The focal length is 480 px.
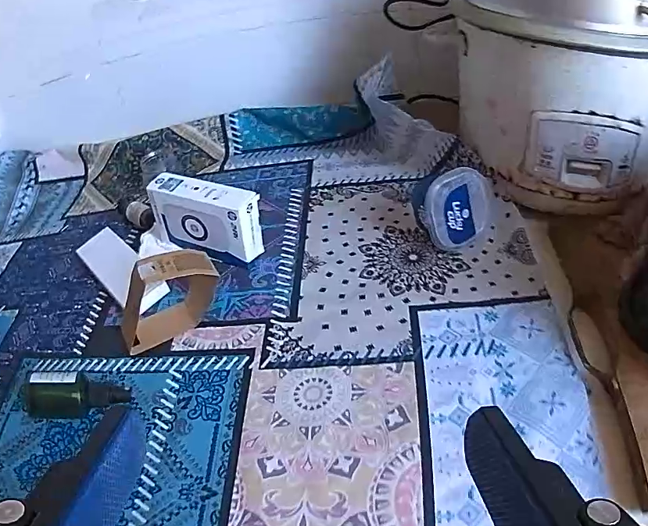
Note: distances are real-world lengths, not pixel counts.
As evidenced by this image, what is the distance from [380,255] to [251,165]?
0.866 ft

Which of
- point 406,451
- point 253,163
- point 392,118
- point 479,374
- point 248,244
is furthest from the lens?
point 253,163

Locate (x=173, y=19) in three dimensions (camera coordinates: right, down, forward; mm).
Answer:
(-199, -335, 571)

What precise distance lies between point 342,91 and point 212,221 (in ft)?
0.983

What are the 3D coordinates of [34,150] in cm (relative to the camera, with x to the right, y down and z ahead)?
(-48.9, -20.0, 69.8)

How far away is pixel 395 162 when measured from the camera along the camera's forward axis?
0.592 meters

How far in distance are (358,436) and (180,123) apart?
53.5 centimetres

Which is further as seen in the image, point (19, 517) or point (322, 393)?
point (322, 393)

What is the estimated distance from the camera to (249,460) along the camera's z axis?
0.318 metres

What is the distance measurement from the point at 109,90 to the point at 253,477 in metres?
0.593

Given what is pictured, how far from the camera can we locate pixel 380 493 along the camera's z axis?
0.946ft

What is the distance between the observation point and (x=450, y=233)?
0.432m

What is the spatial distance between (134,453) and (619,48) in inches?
16.66

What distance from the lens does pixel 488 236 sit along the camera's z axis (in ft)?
1.520

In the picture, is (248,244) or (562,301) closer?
(562,301)

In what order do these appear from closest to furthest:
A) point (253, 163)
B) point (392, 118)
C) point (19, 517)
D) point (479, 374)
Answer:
1. point (19, 517)
2. point (479, 374)
3. point (392, 118)
4. point (253, 163)

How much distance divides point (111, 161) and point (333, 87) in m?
0.353

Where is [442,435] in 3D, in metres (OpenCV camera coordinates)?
(0.084, 0.119, 0.313)

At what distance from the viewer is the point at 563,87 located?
360 mm

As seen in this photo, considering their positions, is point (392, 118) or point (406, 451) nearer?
point (406, 451)

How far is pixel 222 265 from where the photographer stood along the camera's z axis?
484 mm

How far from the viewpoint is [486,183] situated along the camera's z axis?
437 millimetres

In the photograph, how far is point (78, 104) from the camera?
0.651m
